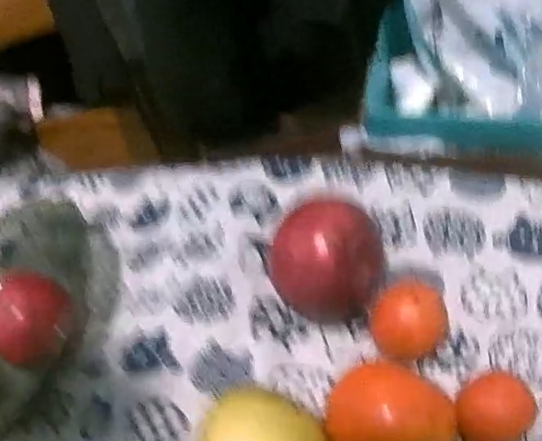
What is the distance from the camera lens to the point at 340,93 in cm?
86.1

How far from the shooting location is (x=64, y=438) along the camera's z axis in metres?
0.299

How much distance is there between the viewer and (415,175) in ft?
1.166

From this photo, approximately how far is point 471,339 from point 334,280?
9.3cm

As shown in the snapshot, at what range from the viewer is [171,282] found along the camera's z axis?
34.5 centimetres

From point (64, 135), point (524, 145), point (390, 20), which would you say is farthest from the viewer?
point (64, 135)

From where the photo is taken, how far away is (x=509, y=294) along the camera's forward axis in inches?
11.39

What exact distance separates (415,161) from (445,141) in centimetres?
4.1

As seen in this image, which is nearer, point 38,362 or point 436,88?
point 38,362

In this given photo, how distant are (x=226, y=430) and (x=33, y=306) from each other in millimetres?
200

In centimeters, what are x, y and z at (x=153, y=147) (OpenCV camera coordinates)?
(-22.6, -14.3, 94.3)

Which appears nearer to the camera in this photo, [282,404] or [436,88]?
[282,404]

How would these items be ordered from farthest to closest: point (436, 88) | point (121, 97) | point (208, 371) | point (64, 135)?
point (64, 135)
point (121, 97)
point (436, 88)
point (208, 371)

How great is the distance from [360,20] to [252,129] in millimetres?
360

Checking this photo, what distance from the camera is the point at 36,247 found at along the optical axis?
458 mm

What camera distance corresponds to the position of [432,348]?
26.1cm

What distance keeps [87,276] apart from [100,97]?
1.463 feet

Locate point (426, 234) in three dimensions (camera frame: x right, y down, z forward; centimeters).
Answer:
(10.3, 0.8, 32.6)

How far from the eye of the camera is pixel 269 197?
379 mm

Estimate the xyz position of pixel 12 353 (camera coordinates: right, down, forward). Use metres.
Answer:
(-0.191, 0.080, 0.323)

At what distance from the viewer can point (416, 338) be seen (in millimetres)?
258

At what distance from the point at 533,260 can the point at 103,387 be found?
294 millimetres

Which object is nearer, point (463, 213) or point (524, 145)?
point (463, 213)
